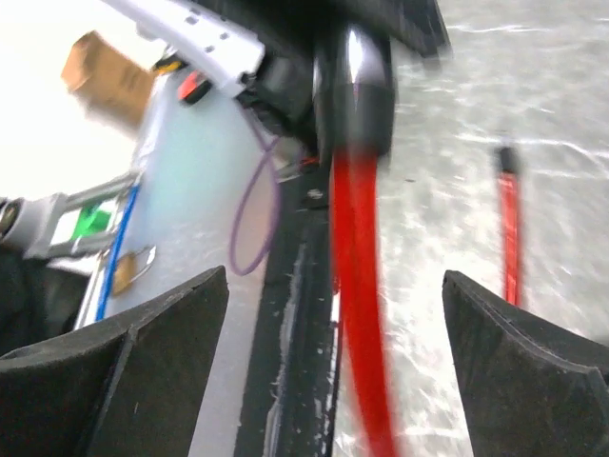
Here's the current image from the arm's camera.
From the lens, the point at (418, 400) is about 34.5 centimeters away.
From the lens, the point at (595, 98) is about 33.4 centimeters away.
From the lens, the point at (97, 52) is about 255.5 centimeters away.
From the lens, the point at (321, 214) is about 48.9 centimeters away.
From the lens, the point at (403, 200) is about 42.8 centimeters away.
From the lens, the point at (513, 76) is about 39.4 centimeters away.
